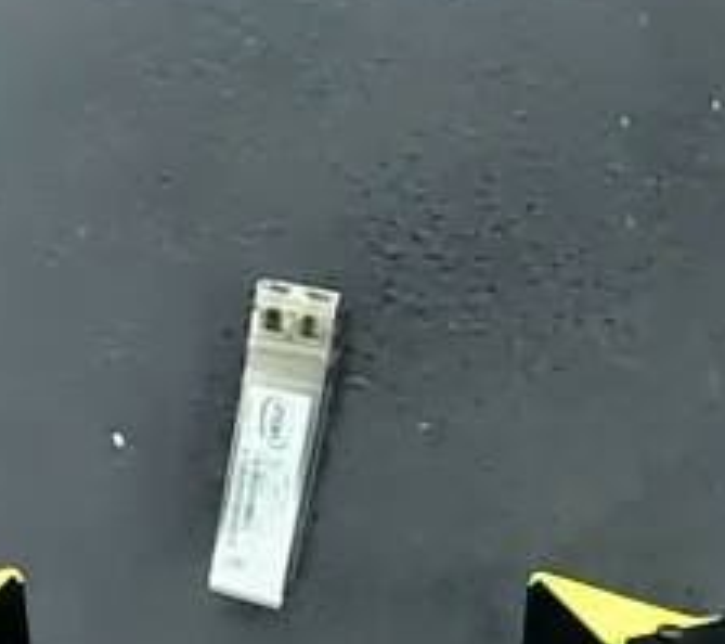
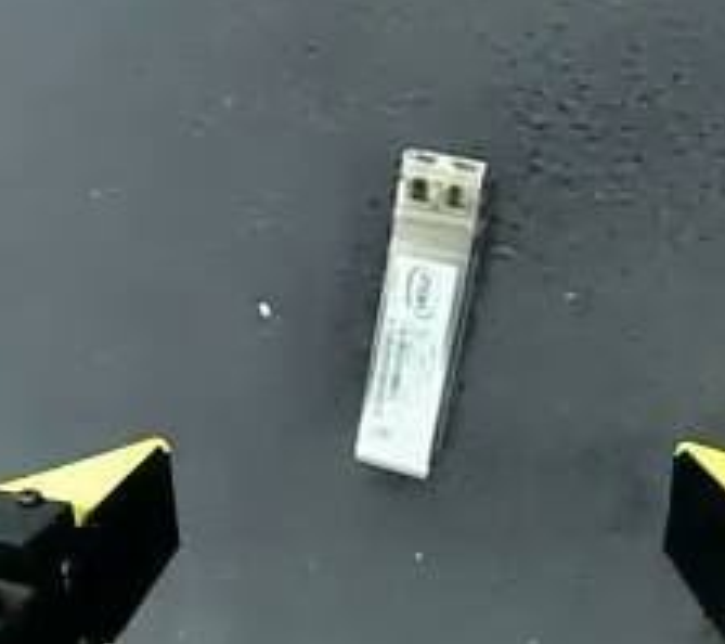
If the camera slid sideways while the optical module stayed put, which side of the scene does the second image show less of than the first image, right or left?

Right

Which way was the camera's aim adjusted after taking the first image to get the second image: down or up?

Down

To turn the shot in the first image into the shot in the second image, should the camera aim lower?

Yes

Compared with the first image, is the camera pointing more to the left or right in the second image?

Left

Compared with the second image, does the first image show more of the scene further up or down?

Up

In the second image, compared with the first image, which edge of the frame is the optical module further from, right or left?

Left

